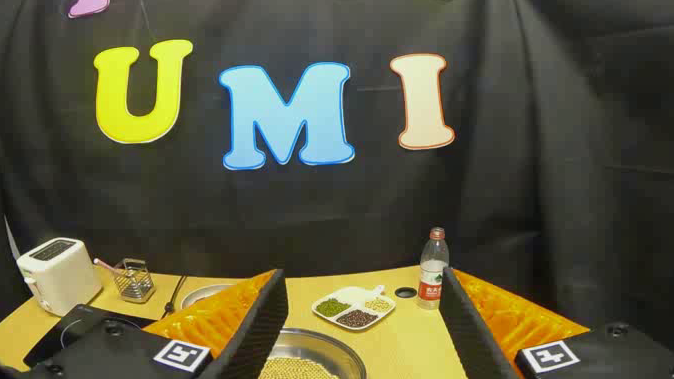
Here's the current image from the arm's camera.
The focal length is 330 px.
### Based on this photo, what's the distance between the bottle at (x=432, y=283) and the small divided dish at (x=353, y=309)? (Unit: mm)
187 mm

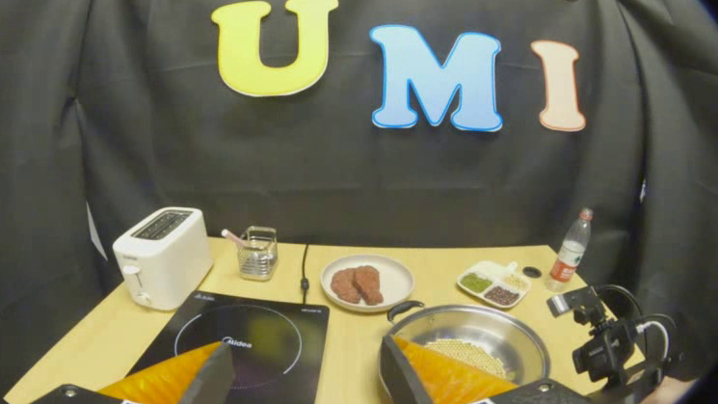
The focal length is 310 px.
### Based on this photo, what's the distance between the spot at pixel (x=274, y=203) and the spot at pixel (x=334, y=236)? (Unit: mm)
199 mm

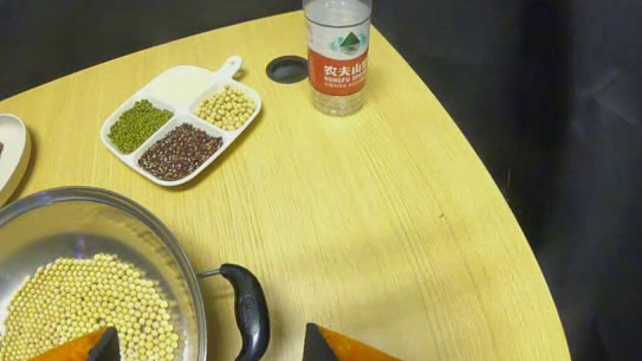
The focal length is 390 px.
### Based on this photo, what's the distance between the spot at pixel (x=109, y=152) and the bottle at (x=337, y=20)? (Unit: mm)
300 mm

